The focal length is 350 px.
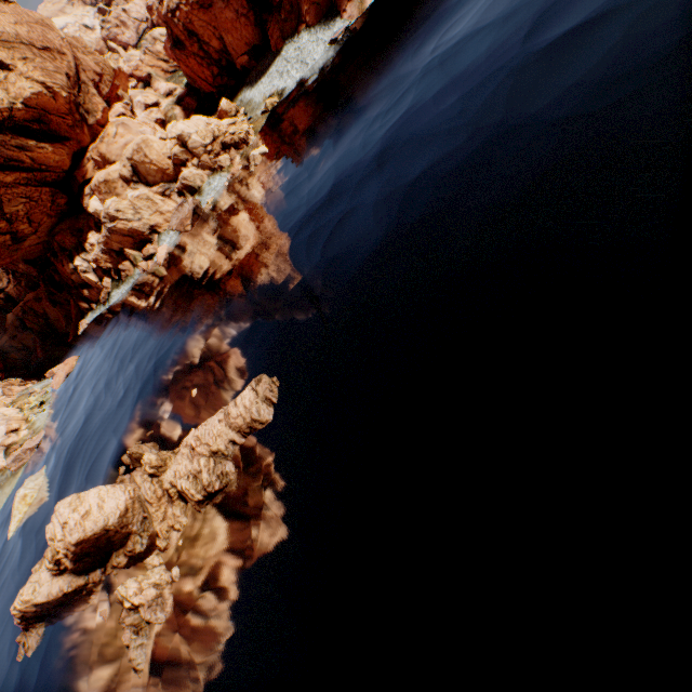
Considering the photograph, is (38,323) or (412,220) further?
(38,323)

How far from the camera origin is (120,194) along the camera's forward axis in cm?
4069

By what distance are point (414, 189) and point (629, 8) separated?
26.7ft

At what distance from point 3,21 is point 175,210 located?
1242 inches

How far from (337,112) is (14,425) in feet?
146

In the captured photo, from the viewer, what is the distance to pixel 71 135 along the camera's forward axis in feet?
140

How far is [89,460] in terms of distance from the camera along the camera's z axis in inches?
886

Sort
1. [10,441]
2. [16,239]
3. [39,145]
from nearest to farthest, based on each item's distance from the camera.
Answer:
[10,441] → [39,145] → [16,239]

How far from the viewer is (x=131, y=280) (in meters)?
43.8

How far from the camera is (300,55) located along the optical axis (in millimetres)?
40250

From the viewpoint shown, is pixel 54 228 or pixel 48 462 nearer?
pixel 48 462

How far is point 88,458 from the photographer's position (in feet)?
74.6

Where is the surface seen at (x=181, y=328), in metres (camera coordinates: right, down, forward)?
(-11.18, -1.21, 23.47)

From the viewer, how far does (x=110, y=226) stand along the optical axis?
135 feet

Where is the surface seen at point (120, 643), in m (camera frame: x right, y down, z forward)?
(-7.65, 10.10, 11.73)

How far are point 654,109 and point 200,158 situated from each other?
41770mm

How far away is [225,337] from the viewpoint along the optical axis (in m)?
18.2

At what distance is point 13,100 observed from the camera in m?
37.1

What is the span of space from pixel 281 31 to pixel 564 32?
44161 millimetres

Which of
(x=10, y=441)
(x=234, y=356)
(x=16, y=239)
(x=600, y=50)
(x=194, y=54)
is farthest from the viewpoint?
(x=194, y=54)

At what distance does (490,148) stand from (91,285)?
183 feet

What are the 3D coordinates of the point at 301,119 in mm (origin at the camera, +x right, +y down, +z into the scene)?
(-3870, -19538, 29844)

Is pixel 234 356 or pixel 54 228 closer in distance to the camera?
pixel 234 356
